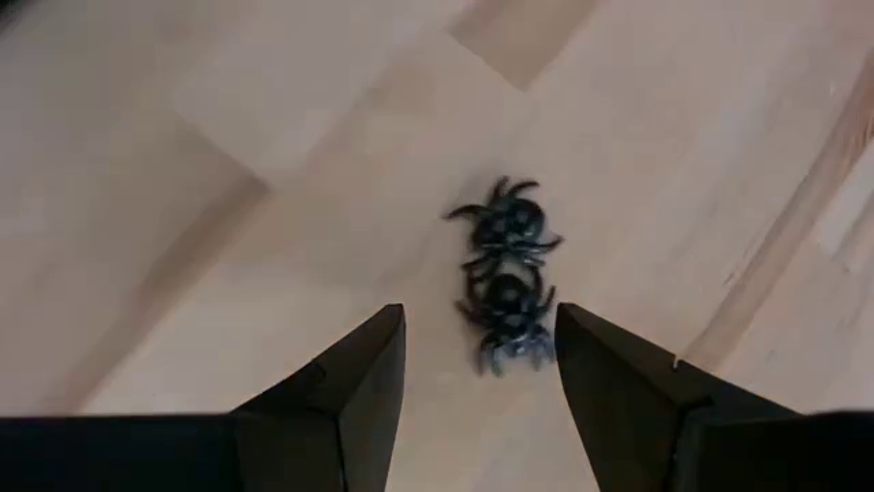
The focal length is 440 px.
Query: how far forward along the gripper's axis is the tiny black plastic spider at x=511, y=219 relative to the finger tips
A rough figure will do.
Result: Approximately 3 cm
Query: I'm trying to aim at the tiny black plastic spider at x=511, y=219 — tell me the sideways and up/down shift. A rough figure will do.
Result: 1 cm to the right, then 2 cm up
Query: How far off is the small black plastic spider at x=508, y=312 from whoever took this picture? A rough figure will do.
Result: Approximately 12 cm
